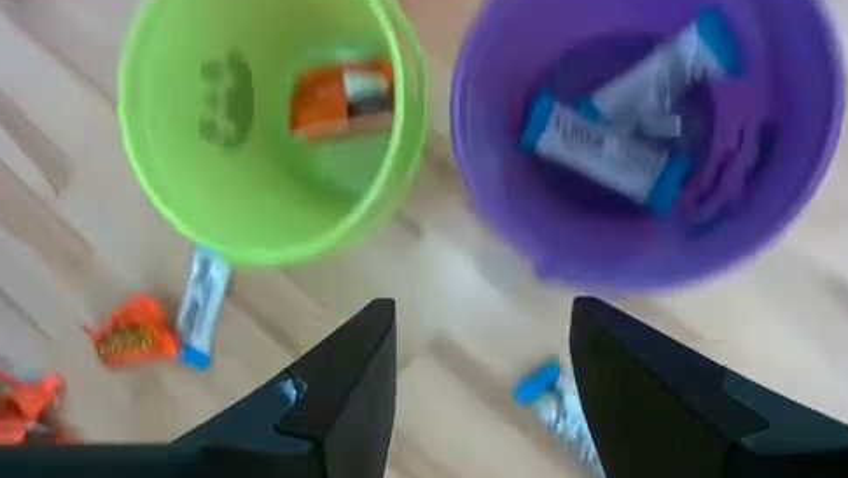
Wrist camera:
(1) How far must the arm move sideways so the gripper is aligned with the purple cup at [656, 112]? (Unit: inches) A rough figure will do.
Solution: right 4 inches
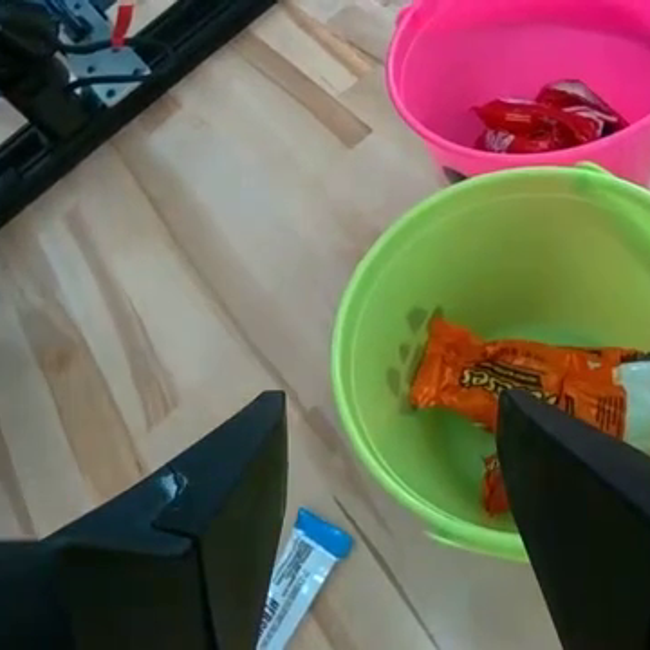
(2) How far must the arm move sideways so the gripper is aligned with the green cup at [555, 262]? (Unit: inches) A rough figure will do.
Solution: right 3 inches
